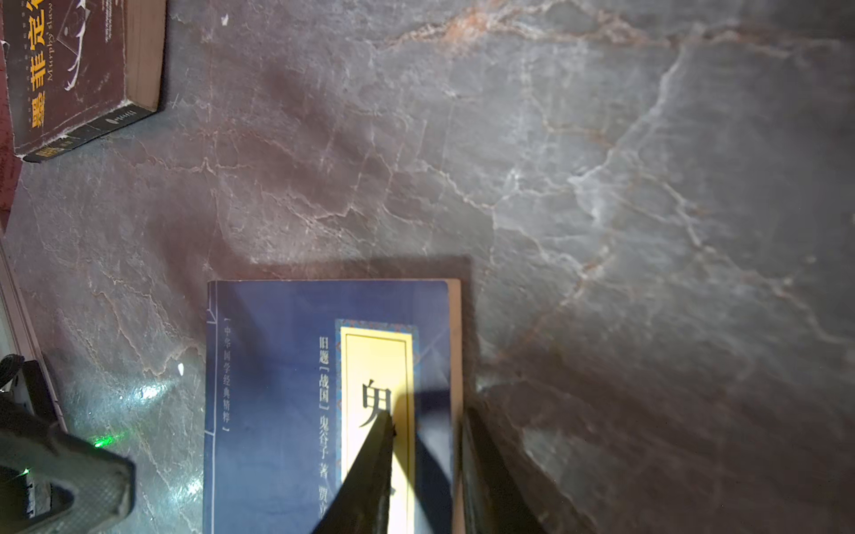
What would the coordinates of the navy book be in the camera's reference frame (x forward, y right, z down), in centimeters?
(11.0, -3.4, 3.1)
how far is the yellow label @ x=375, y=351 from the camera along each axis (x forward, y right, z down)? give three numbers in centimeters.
(10.0, -1.6, 2.8)
